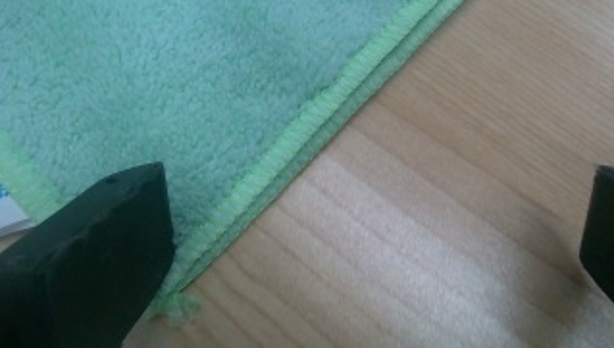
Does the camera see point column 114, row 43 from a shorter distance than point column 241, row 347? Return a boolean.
False
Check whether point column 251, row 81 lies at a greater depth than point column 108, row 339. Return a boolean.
True
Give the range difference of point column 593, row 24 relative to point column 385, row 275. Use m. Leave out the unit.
0.025
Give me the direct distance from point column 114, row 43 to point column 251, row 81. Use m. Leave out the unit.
0.040
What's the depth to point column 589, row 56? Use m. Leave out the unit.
0.117
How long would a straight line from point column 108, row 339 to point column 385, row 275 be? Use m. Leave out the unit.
0.056
